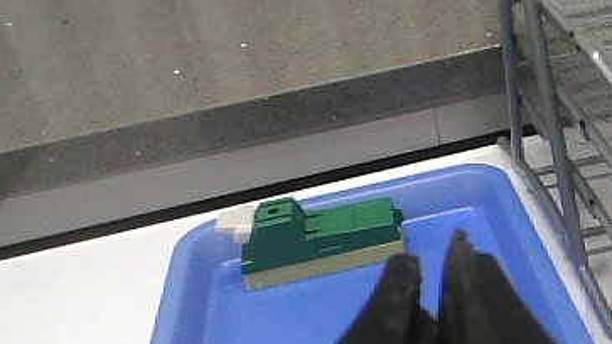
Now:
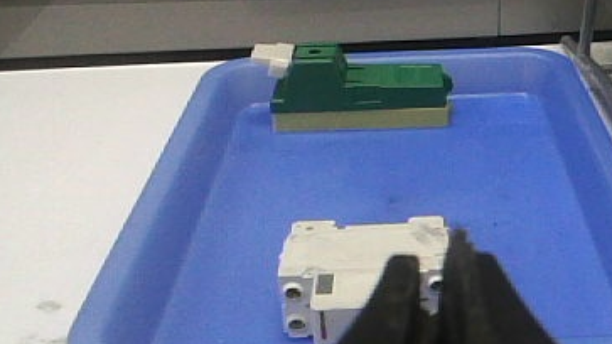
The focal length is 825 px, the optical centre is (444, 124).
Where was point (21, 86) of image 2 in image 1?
[5, 279]
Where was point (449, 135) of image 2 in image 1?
hidden
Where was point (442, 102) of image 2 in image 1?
[396, 234]
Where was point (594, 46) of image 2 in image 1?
[526, 141]
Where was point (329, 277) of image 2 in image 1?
out of view
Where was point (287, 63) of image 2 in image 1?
[250, 228]
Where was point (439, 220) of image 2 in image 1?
out of view
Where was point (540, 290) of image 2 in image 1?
out of view
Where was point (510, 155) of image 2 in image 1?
hidden
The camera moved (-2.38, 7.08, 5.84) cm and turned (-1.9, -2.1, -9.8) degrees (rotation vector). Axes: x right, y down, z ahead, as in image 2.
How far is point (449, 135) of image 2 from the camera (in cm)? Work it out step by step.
In image 1: hidden, so can't triangulate
Estimated depth ~ 54.4 cm
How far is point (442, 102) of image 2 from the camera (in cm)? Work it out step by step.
In image 1: (396, 234)
Lens distortion: small
With the camera's turn undone = (396, 234) rotated by (1.9, 2.1, 9.8) degrees = (411, 199)
Shift in y = 199 - 102 = 97 px
Pixels from centre = 199 - 124 = 75 px
Depth = (focal length * move down - pixels from centre * move ahead) / shift = (825 * 7.08 - 75 * 5.84) / 97 = (5841 - 438) / 97 = 5403 / 97 = 55.7 cm
